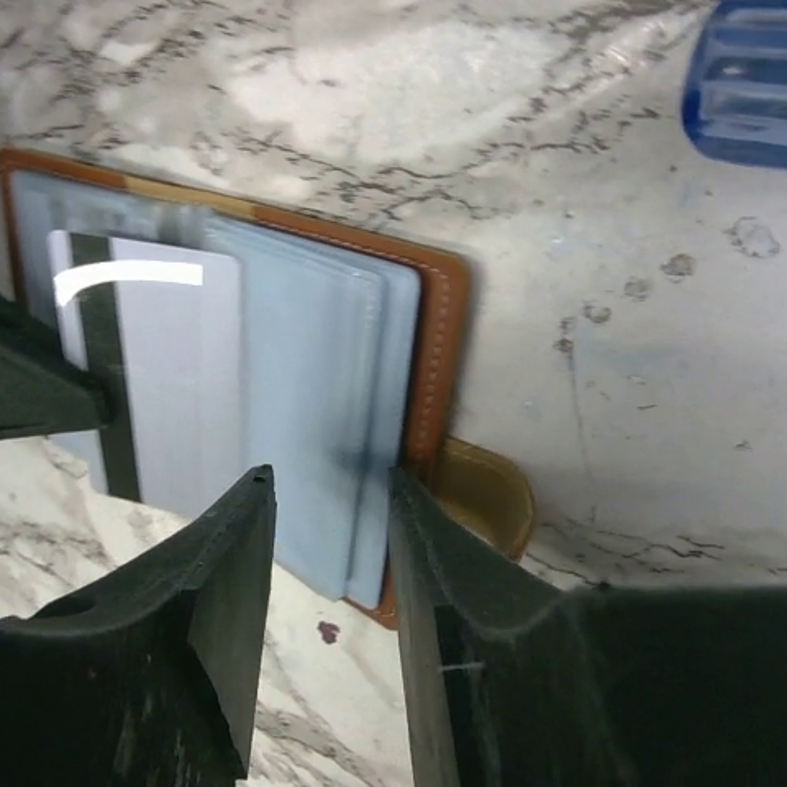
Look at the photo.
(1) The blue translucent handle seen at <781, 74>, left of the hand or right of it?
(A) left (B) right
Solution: (B)
